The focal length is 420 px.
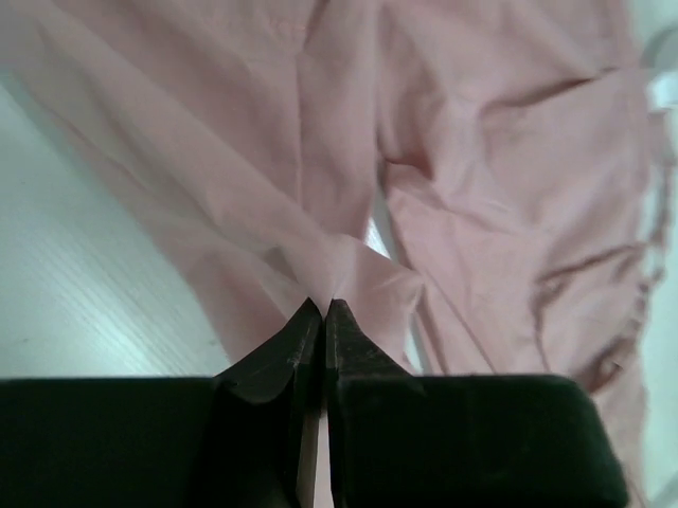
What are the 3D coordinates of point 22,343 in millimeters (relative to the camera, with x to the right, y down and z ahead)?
(-173, 45, 222)

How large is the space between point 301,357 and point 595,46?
0.324m

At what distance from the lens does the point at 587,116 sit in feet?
0.976

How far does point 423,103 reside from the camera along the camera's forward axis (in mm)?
255

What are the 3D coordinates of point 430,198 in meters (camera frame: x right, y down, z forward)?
(0.059, -0.041, 0.274)

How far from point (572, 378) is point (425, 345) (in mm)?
216

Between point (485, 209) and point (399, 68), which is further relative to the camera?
point (485, 209)

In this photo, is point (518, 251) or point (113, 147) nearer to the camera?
point (113, 147)

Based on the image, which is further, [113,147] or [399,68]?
[399,68]

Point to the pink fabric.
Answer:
(339,270)

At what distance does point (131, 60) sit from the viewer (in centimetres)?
20.4

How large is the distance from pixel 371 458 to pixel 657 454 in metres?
0.798

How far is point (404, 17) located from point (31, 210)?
0.230 metres

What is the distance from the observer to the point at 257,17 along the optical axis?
21.9 centimetres

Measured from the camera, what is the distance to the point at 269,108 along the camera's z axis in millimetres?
236

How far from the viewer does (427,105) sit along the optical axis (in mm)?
255

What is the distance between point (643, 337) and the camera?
19.38 inches

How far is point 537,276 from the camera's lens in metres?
0.370
